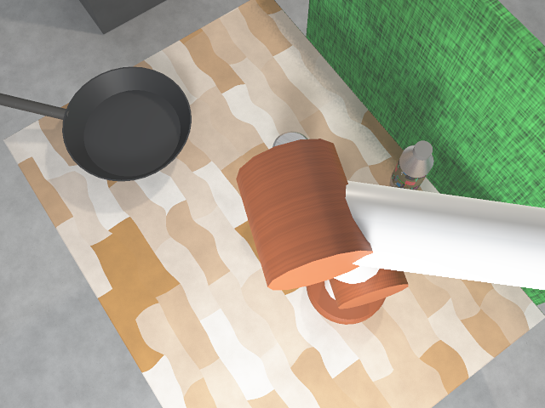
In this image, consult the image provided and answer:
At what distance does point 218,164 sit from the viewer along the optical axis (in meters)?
1.08

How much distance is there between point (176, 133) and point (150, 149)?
0.06 m

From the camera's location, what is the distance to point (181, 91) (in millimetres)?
1079

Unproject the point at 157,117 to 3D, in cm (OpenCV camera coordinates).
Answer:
(-22.4, -16.8, 110.6)

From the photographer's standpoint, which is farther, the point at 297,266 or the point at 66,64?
the point at 66,64

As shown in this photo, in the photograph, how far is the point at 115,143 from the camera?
1.09m

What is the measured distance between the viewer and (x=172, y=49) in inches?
45.84

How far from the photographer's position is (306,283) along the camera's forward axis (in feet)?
1.88

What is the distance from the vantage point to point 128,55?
2114 millimetres

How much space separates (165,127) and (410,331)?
58.7 centimetres

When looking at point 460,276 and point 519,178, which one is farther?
point 519,178

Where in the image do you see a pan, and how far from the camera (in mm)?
(121, 122), 1103 mm

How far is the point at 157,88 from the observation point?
1115 mm

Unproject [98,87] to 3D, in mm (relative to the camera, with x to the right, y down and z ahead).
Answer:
(-337, -225, 1102)

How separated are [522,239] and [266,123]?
65.6 cm

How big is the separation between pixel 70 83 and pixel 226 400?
152.3cm

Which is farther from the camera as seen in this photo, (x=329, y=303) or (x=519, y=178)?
(x=519, y=178)

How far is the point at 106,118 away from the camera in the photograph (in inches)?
43.54
